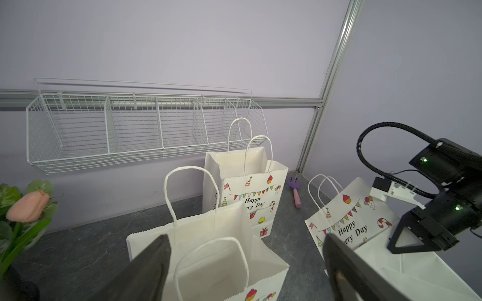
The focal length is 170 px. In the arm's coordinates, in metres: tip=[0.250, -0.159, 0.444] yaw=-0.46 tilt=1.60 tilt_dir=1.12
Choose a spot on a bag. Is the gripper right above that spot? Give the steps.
Bag: at (250, 178)
Where the gripper would land: below the image
Offset right in the image ≈ 0.042 m
Offset up in the image ≈ 0.310 m
Image right, in the arm's axes = (cos(yaw), sin(yaw)) = (cos(-0.46), sin(-0.46)) = (0.896, -0.444)
Image up, in the arm's axes = (-sin(yaw), cos(yaw)) = (0.444, 0.896)
Move = offset right × image right + offset up × image up = 0.042 × (0.896, -0.444) + 0.310 × (0.444, 0.896) = (0.175, 0.259) m
Target = tip + move = (0.250, -0.159) + (0.175, 0.259) = (0.425, 0.100) m
Length of the move = √(0.175² + 0.259²) = 0.313 m
Lined up (within 0.02 m)? 0.313 ≥ 0.02, so no
